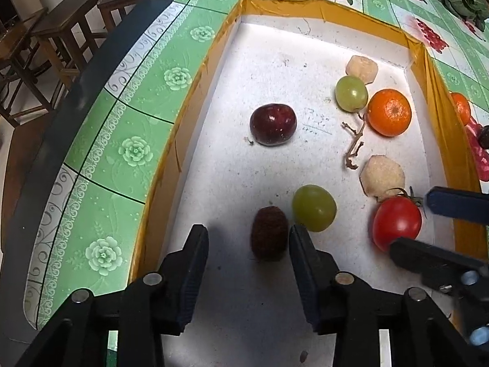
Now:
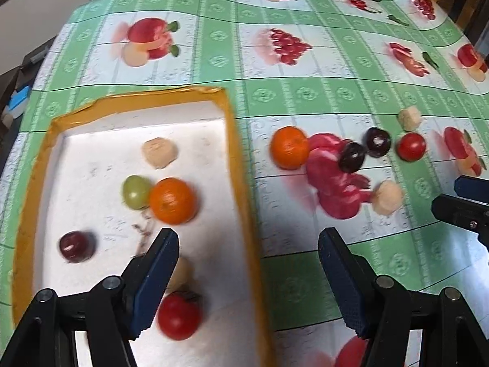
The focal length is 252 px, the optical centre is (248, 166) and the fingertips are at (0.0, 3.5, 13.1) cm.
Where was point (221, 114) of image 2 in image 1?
[406, 64]
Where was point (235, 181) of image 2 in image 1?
[437, 115]
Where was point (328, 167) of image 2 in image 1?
[472, 138]
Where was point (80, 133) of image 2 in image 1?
[264, 25]
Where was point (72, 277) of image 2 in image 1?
[251, 164]
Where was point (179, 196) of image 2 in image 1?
[405, 110]
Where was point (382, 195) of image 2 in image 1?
out of view
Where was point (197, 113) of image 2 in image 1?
[390, 54]
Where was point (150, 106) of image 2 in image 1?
[355, 28]
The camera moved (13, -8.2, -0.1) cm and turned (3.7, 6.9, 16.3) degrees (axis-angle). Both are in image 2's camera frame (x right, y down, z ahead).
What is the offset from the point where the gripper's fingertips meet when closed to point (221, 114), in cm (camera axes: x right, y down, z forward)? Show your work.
In image 1: (406, 64)
Lens distortion: too large to triangulate
Depth by eye ≈ 23.6 cm
Right of the camera = (x - centre x) * depth / focal length = (221 - 248) * 23.6 / 252 = -2.5 cm
Down from the camera = (y - centre y) * depth / focal length = (114 - 166) * 23.6 / 252 = -4.9 cm
Offset = (right, down, depth) - fingertips = (-2.5, -4.9, 23.6) - (0.0, 3.5, 13.1) = (-2.5, -8.4, 10.5) cm
Between the fingers? no
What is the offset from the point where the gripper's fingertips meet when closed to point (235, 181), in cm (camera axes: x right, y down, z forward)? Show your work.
In image 1: (437, 115)
Lens distortion: too large to triangulate
Depth by eye ≈ 18.5 cm
Right of the camera = (x - centre x) * depth / focal length = (235 - 248) * 18.5 / 252 = -1.0 cm
Down from the camera = (y - centre y) * depth / focal length = (181 - 166) * 18.5 / 252 = 1.1 cm
Offset = (right, down, depth) - fingertips = (-1.0, 1.1, 18.5) - (0.0, 3.5, 13.1) = (-1.0, -2.4, 5.4) cm
Between the fingers? no
